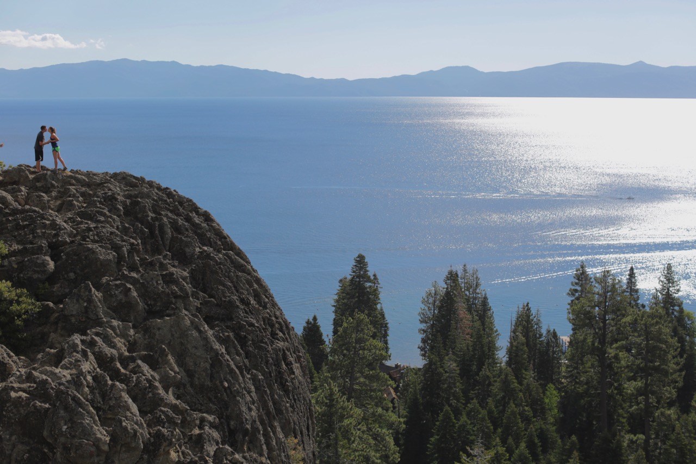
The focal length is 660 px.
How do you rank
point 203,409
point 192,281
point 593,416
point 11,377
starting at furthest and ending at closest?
point 593,416 → point 192,281 → point 203,409 → point 11,377

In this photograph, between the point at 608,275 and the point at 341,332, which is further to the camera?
the point at 608,275

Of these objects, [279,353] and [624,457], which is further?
[624,457]

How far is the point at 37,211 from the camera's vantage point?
18.4 meters

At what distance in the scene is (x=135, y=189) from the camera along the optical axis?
849 inches

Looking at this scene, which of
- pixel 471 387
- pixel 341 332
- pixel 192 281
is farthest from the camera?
pixel 471 387

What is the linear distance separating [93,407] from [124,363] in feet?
5.81

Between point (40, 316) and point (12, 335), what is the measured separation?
2.62ft

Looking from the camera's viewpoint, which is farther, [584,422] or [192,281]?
[584,422]

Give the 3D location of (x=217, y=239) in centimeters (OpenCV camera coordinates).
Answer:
(-437, 25, 2198)

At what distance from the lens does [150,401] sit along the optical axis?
1430 cm

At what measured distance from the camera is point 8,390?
1260cm

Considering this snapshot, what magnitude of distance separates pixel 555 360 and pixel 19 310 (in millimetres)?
52581

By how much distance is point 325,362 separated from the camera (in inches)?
1688

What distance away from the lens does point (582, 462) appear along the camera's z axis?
133ft

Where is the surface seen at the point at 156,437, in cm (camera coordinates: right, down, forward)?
(-395, 423, 1355)

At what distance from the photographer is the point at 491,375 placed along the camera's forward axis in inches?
2002

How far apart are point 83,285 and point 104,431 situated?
458cm

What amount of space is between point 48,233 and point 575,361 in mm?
38507

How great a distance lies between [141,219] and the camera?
20.1 meters

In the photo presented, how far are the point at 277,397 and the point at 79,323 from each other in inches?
237

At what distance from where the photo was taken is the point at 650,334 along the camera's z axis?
142 feet

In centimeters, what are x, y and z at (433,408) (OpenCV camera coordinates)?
(614, 1266, 4709)
